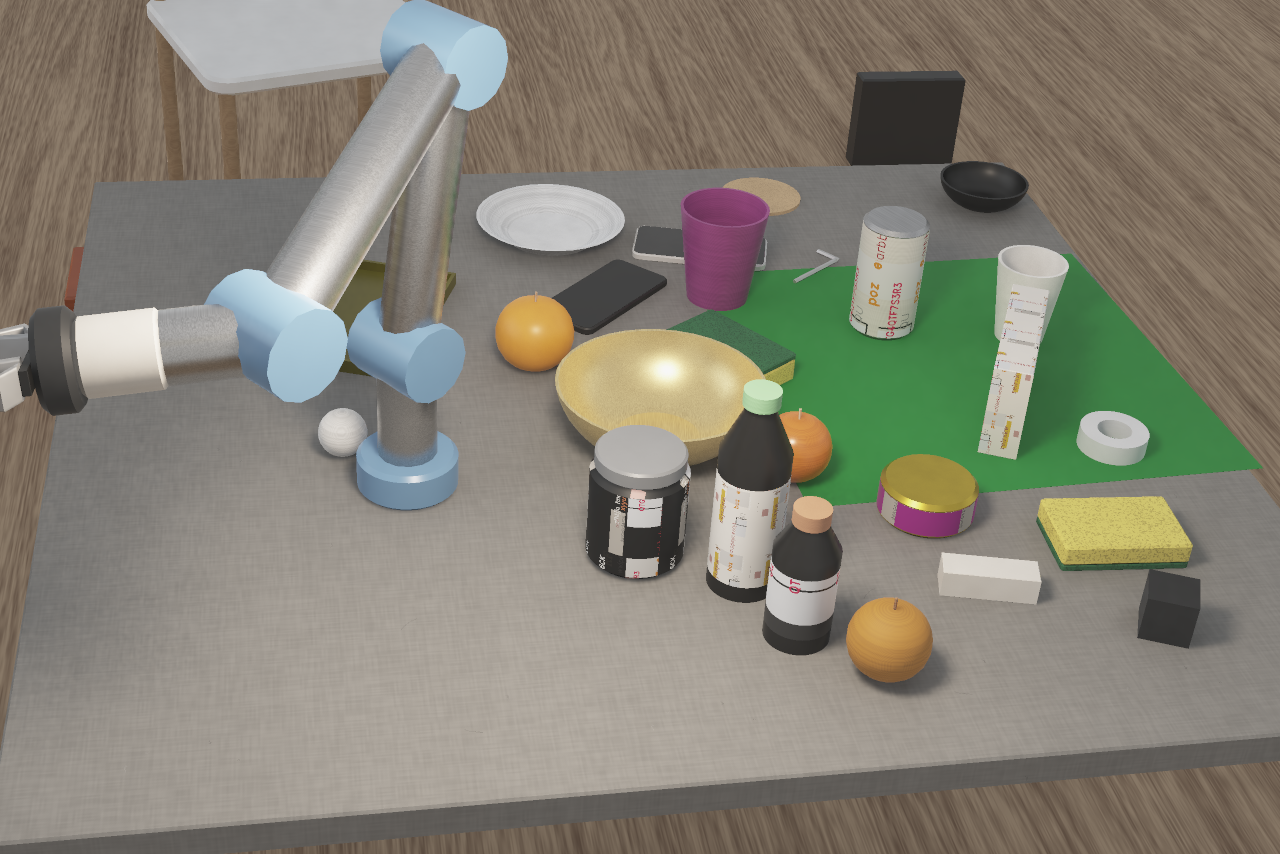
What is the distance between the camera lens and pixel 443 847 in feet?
7.11

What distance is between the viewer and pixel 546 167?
3.79 metres

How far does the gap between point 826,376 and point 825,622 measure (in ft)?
1.36

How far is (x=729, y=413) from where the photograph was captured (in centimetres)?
164.4

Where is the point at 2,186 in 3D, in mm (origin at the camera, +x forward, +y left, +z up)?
(3563, 1267, 478)

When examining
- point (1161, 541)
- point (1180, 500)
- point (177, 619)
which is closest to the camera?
point (177, 619)

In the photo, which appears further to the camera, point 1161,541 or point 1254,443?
point 1254,443

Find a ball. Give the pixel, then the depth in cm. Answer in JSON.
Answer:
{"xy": [342, 432], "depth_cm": 155.3}

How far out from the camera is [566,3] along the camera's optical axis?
4.62 metres

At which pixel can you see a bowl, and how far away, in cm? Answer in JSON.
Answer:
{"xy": [656, 386], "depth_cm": 168.1}

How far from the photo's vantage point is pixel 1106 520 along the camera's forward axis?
1526mm

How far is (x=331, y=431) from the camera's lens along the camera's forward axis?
155.4 centimetres

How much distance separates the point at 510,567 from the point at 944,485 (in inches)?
14.95

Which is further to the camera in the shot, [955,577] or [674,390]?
[674,390]

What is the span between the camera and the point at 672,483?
1416 mm

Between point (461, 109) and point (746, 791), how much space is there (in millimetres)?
555

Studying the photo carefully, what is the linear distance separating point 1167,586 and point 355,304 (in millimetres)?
837

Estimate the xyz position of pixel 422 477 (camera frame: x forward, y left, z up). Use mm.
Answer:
(1503, 182, -42)

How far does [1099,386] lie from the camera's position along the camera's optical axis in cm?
176.0
